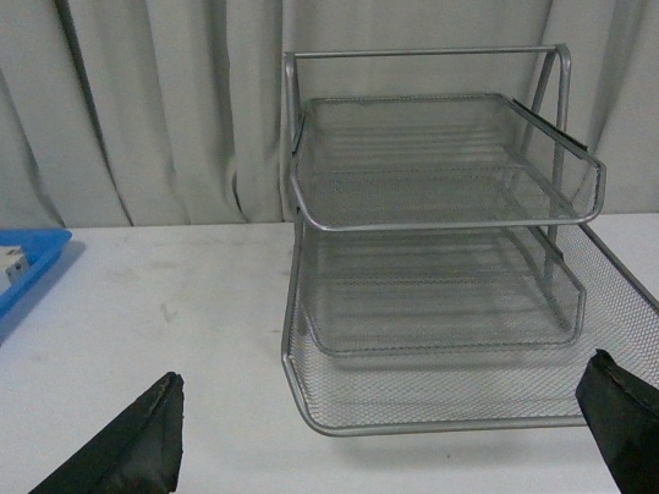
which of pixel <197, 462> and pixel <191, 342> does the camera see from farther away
pixel <191, 342>
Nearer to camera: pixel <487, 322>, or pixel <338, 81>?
pixel <487, 322>
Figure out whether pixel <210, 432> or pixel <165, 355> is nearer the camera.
pixel <210, 432>
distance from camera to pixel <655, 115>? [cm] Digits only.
63.9
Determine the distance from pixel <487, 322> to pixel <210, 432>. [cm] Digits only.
31.2
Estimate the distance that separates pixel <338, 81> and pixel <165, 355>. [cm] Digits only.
40.3
